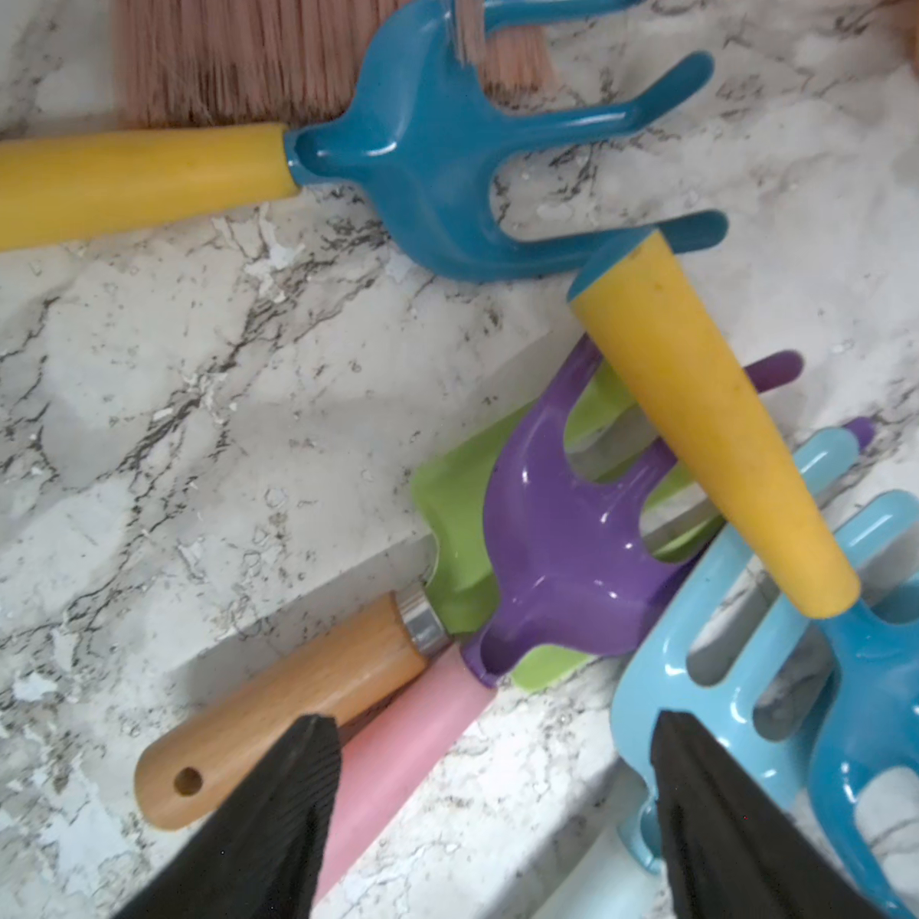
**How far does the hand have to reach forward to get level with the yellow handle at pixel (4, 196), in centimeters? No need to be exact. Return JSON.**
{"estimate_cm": 8}

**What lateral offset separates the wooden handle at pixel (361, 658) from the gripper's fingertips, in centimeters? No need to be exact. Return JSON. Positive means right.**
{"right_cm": -3}

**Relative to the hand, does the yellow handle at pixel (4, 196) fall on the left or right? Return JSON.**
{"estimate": "left"}

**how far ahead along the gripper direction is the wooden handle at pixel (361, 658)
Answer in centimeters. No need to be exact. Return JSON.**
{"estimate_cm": 4}

